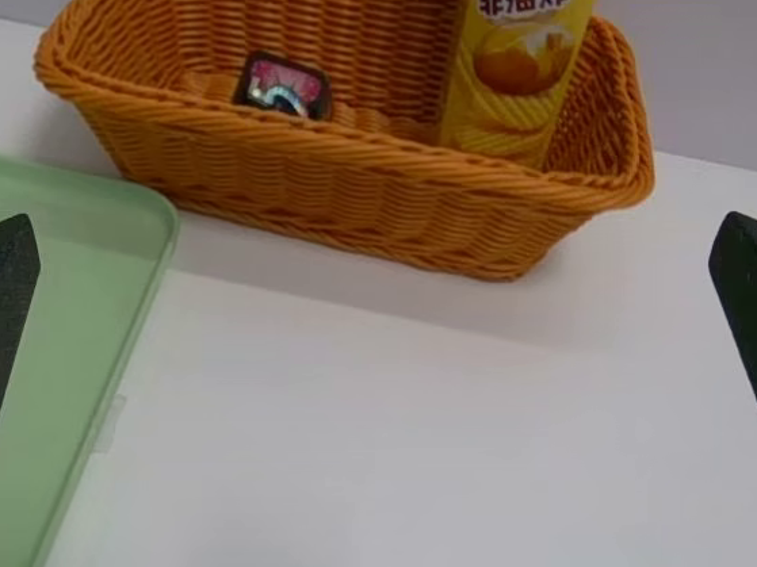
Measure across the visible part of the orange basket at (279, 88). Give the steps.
Real span: about 29.1 cm
Endpoints: (45, 34), (651, 175)
Apparent span = sqrt((651 - 45)^2 + (175 - 34)^2) = 622 px
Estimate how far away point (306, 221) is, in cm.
45.7
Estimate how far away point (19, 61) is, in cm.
56.3
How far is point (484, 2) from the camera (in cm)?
42.1
